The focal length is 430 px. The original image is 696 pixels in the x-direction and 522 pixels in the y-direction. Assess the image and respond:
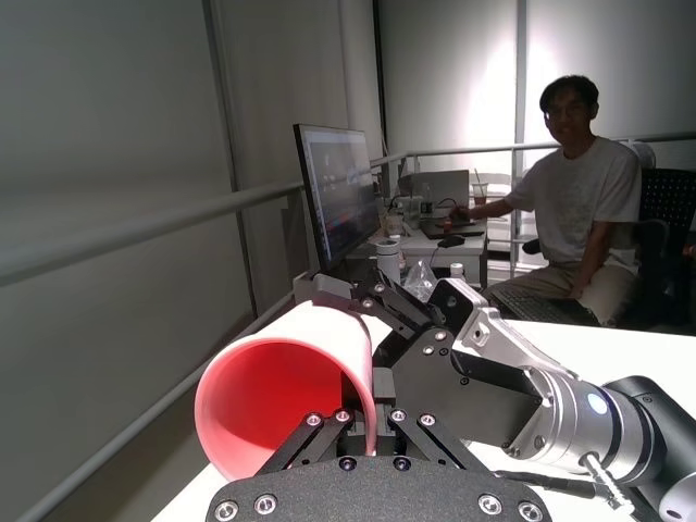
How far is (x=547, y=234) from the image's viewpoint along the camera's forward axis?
1749mm

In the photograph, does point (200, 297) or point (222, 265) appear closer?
point (200, 297)

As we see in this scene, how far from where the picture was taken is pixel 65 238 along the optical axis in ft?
2.032

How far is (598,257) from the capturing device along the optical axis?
154.5 cm

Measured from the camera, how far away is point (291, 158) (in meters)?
1.837

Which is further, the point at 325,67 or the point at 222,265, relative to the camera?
the point at 325,67

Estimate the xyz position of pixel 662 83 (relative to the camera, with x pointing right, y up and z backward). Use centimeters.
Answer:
(196.8, 109.5, -260.9)

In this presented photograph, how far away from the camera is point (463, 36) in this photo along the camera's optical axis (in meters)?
2.998

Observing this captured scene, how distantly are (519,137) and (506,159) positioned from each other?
172 mm

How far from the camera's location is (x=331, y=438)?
0.421 feet

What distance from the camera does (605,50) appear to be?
268.0 cm

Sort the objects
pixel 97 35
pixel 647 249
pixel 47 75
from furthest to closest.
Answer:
pixel 647 249 > pixel 97 35 > pixel 47 75

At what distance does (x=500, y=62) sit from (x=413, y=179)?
129.7cm

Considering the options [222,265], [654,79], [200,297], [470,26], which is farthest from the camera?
[470,26]

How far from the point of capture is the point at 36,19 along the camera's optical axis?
2.614ft

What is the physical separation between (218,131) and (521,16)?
2481 mm

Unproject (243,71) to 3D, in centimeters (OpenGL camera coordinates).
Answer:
(-35.1, 65.4, -146.6)

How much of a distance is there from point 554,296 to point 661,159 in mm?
1815

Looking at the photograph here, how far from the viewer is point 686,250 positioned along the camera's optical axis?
63.27 inches

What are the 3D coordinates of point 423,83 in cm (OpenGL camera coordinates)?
(59.6, 133.5, -320.0)

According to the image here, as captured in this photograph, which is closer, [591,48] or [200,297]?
[200,297]

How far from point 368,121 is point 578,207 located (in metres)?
1.748

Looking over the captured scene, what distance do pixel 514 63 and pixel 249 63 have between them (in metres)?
2.184
